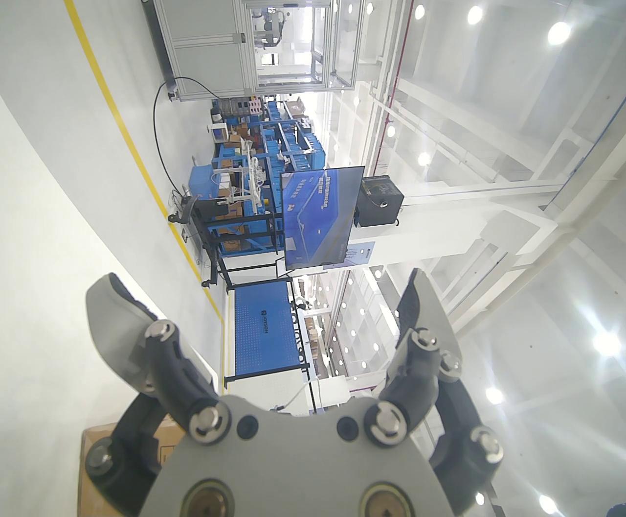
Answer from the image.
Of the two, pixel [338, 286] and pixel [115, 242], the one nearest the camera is pixel [115, 242].
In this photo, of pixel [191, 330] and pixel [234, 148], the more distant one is pixel [234, 148].
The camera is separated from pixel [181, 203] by 239 cm.
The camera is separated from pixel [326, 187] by 226 cm.
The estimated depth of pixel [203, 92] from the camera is 242 cm.
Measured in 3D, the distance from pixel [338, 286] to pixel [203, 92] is 526 cm.
